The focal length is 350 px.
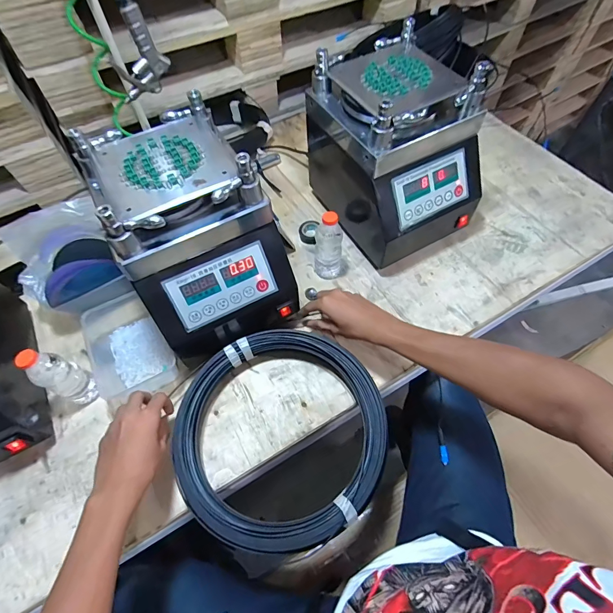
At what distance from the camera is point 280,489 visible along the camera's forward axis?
3.973ft

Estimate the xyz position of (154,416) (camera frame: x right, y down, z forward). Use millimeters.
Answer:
(-204, 148, 476)

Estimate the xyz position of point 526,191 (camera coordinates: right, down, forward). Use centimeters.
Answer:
(50.3, -26.2, 80.9)

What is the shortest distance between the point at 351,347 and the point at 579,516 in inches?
18.57

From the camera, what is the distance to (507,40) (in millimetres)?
1334

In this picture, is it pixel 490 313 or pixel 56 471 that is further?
pixel 490 313

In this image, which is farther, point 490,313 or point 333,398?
point 490,313

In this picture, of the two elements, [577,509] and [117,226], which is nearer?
[117,226]

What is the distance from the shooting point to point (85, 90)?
78.9cm

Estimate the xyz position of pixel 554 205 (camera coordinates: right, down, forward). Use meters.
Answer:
(0.548, -0.223, 0.783)

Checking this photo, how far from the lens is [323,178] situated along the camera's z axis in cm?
77.9

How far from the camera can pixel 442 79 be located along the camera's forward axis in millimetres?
557

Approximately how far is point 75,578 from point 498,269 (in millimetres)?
774

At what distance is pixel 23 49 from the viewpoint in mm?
691

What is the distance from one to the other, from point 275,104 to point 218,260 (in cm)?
74.2

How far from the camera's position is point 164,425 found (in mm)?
543

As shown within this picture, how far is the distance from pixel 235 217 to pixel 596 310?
1837mm

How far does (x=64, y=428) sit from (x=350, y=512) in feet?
1.563

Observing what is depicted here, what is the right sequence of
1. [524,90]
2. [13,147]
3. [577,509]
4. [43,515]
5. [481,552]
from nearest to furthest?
[481,552] → [43,515] → [577,509] → [13,147] → [524,90]

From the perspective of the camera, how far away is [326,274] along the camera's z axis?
0.718 m

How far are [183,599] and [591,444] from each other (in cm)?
54.4

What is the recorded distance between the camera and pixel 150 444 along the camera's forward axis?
452 mm

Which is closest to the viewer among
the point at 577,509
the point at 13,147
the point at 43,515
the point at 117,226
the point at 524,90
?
the point at 117,226
